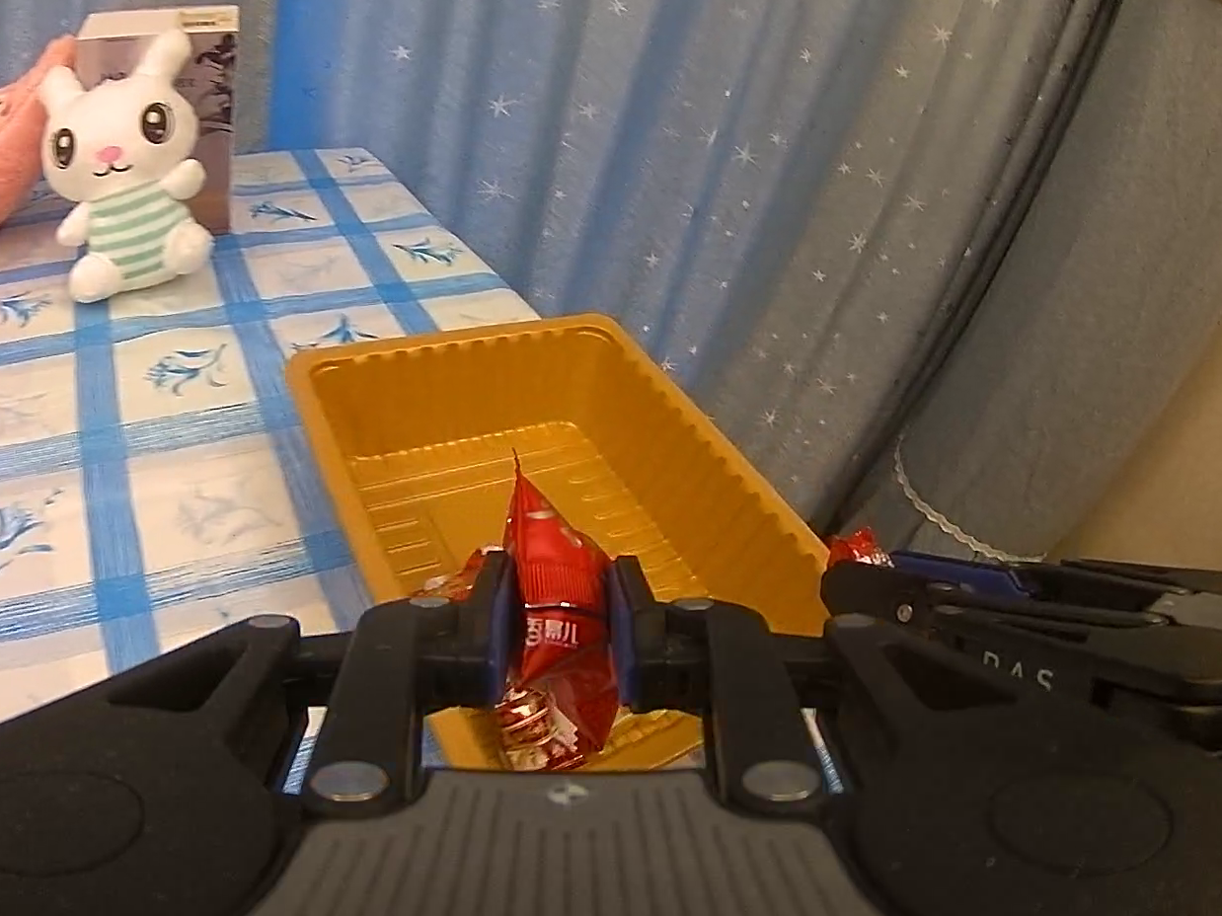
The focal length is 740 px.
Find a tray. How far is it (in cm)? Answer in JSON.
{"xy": [418, 428], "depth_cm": 43.8}
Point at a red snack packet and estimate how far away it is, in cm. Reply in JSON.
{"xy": [862, 549], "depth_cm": 22.8}
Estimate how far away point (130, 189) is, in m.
0.45
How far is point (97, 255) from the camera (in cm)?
45.4
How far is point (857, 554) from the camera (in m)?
0.23
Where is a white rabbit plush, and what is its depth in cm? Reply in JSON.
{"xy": [116, 143], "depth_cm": 42.8}
